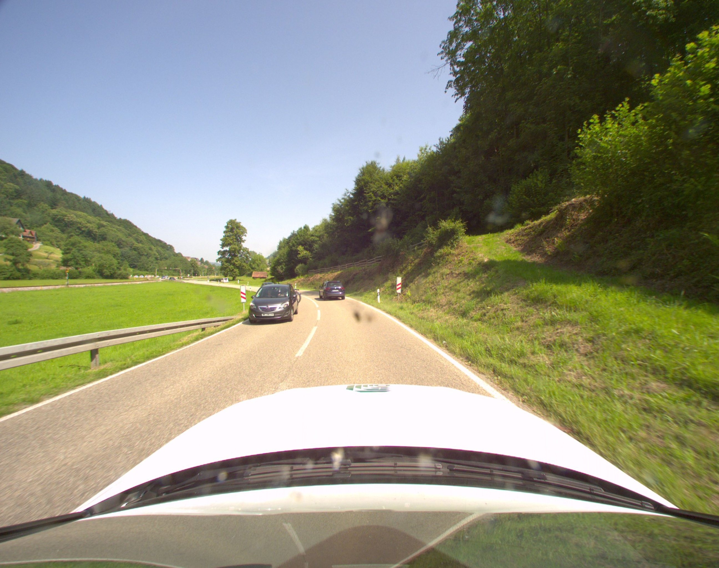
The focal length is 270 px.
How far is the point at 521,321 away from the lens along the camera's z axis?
228 inches

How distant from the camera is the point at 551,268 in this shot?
8.79 m

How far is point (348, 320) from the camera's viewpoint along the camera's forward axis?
11.0 meters

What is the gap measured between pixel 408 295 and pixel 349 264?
2948 centimetres

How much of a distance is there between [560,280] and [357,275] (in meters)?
29.1

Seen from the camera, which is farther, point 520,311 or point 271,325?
point 271,325

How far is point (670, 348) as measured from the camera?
3395mm

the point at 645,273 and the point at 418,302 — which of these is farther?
the point at 418,302

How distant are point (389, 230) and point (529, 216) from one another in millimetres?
25445

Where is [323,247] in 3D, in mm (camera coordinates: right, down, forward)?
(-9846, -8390, 64918)

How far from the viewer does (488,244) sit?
50.0ft

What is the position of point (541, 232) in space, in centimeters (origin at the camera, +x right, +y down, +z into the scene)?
(833, -233, 1267)

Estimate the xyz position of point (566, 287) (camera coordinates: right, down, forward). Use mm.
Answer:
(4506, 109, 6014)

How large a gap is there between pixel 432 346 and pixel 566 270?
520 centimetres

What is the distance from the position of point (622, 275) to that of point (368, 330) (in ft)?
22.3

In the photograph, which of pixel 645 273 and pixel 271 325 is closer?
pixel 645 273

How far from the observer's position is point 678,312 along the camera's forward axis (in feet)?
13.4

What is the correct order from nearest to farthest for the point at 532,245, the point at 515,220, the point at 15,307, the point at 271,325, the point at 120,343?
the point at 120,343 → the point at 271,325 → the point at 532,245 → the point at 515,220 → the point at 15,307

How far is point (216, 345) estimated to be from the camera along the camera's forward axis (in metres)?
7.15

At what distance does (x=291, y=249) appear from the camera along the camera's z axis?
253 ft

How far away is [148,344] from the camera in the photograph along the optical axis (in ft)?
38.7

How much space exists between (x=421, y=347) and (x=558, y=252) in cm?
757

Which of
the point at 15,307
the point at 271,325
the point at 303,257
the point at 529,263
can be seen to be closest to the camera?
the point at 529,263
